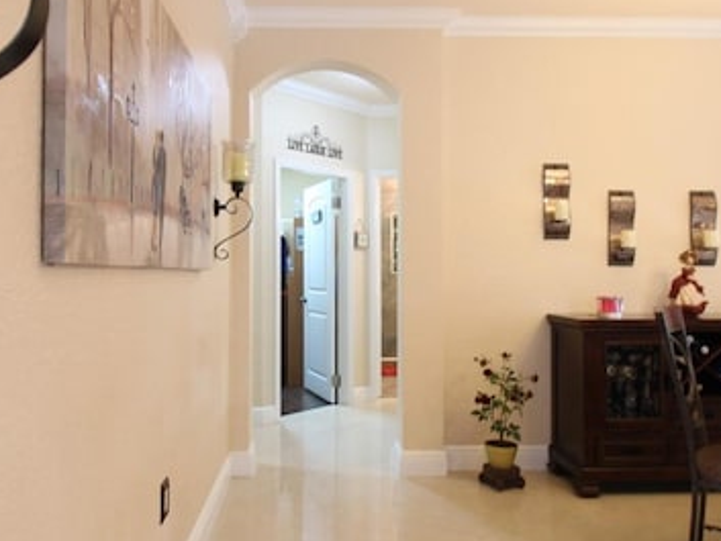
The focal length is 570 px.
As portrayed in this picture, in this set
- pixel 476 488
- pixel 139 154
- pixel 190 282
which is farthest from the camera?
pixel 476 488

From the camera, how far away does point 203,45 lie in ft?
7.52

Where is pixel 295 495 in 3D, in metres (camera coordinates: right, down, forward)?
(-0.34, 1.14, 2.85)

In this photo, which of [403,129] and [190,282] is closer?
[190,282]

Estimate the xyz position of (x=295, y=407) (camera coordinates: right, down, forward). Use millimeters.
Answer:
(-567, 1165, 4798)

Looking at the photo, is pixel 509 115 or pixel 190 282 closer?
pixel 190 282

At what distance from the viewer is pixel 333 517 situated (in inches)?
102

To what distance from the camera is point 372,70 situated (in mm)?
3246

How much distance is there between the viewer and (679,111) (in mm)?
3499

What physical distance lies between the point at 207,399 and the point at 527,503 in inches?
65.6

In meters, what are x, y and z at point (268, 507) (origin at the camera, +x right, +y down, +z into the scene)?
(-0.44, 1.13, 2.68)

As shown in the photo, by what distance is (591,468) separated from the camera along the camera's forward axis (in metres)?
2.98

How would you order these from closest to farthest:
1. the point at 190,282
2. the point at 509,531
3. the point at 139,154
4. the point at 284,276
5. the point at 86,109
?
the point at 86,109, the point at 139,154, the point at 190,282, the point at 509,531, the point at 284,276

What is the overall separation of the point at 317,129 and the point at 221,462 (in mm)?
2899

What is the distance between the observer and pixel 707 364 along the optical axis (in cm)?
311

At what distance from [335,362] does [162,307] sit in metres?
3.43

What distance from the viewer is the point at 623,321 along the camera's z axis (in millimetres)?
3007

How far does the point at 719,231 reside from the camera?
3.48m

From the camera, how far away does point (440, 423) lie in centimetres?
324

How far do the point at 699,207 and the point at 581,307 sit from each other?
896 mm

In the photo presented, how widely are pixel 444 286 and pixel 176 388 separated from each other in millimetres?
1844

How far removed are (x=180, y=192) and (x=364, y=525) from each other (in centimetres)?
168
